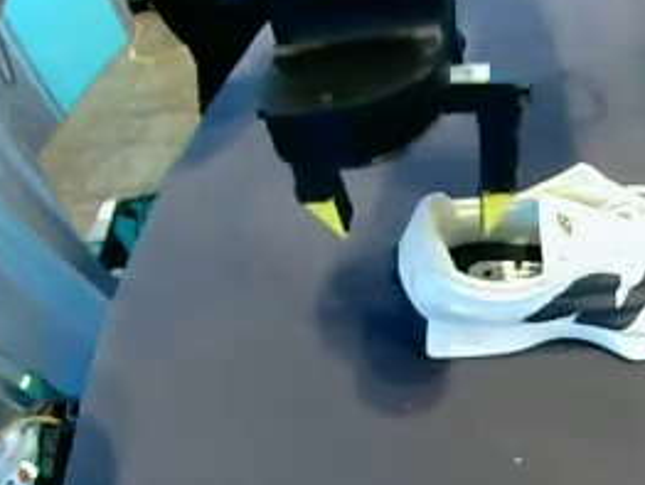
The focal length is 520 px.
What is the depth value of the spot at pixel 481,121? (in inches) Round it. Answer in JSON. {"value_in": 10}
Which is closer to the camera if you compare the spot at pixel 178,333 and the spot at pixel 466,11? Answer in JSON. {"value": "spot at pixel 178,333"}
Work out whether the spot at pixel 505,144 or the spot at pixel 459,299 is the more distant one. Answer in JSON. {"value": "spot at pixel 459,299"}
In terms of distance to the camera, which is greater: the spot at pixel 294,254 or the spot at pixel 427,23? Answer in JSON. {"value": "spot at pixel 294,254"}
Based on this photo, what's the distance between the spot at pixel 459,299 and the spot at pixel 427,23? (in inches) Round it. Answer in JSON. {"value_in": 7}
